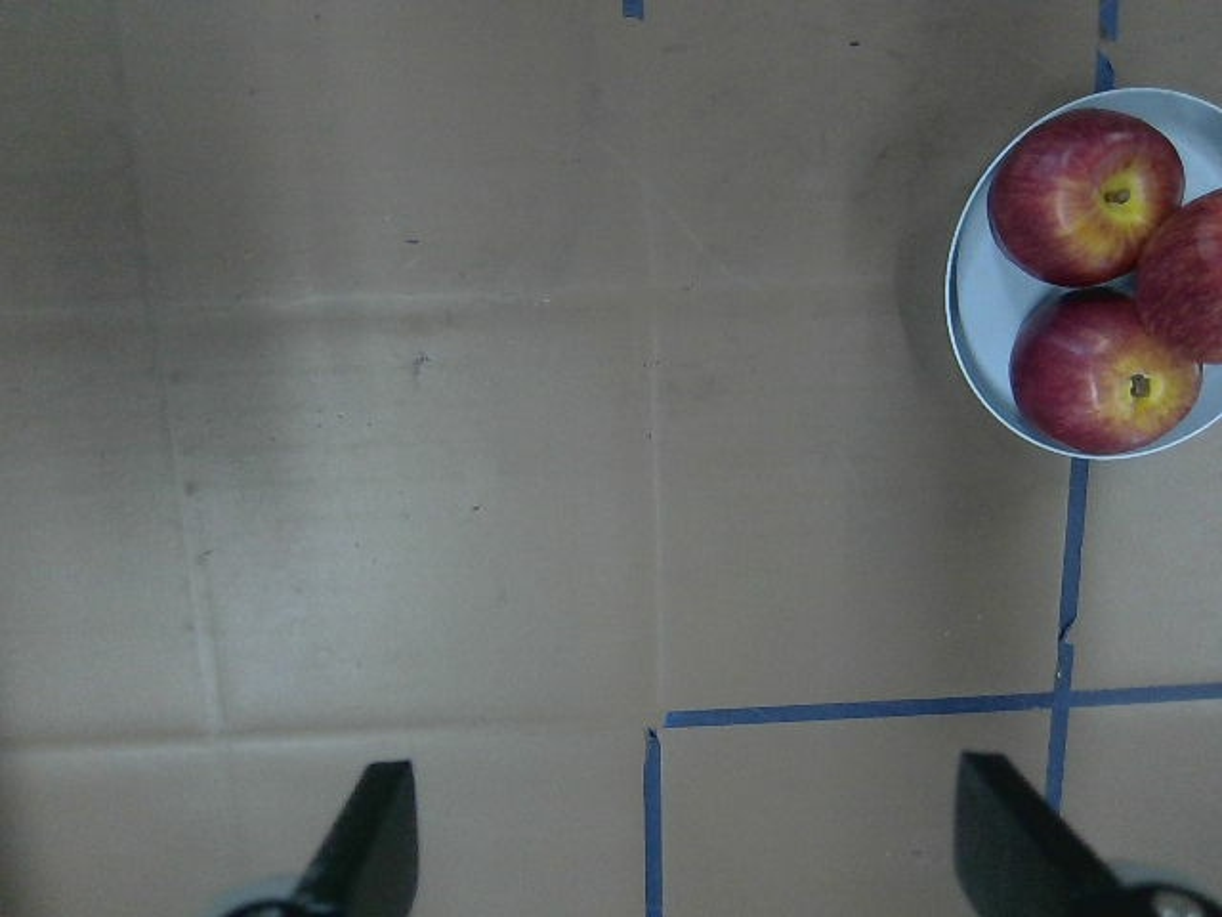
> Suppose the picture is shown in a mirror. Does the apple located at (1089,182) then appear on the right?
no
> Sweeping sideways from the photo's centre, which direction gets you to the apple before you hit the edge, right or left?
right
> After spinning the image a full circle, would the plate located at (990,291) lie right or left of centre?
right
